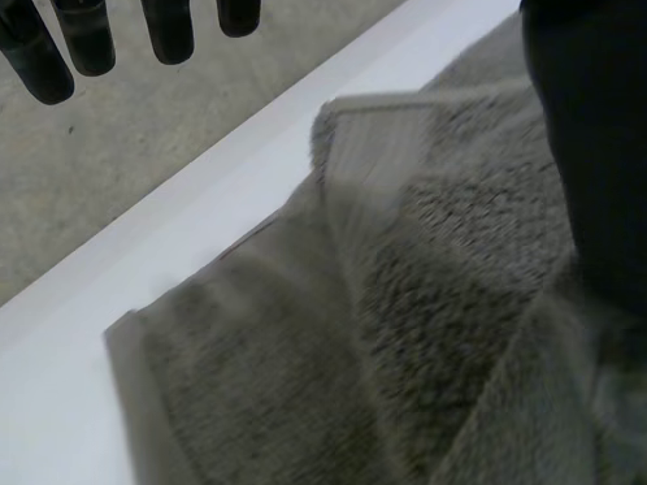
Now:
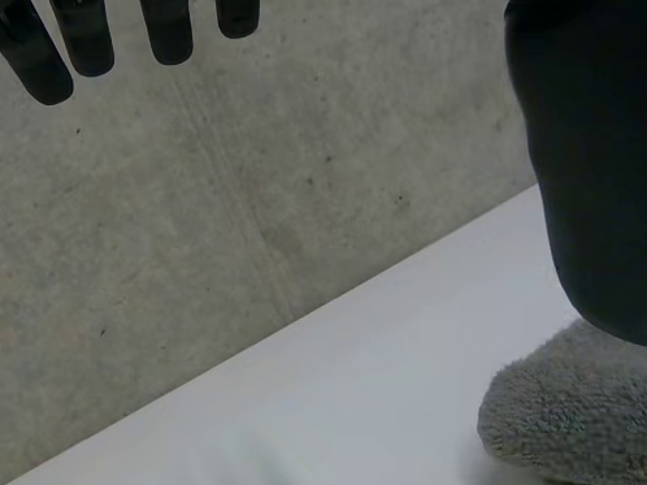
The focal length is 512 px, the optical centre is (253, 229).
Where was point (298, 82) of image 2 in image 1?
out of view
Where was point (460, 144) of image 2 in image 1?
out of view
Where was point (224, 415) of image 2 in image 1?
[228, 168]
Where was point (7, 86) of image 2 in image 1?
out of view
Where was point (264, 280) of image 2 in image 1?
[237, 55]
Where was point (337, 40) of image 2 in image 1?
out of view
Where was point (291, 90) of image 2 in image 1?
out of view
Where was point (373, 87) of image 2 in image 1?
out of view
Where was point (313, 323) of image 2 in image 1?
[299, 88]
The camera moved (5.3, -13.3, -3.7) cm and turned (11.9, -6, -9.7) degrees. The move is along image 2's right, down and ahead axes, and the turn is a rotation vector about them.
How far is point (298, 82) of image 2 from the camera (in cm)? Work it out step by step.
In image 1: out of view, so can't triangulate
Depth by eye ≈ 65.1 cm
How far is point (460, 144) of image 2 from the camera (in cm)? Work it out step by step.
In image 1: out of view, so can't triangulate
Depth by eye ≈ 72.5 cm
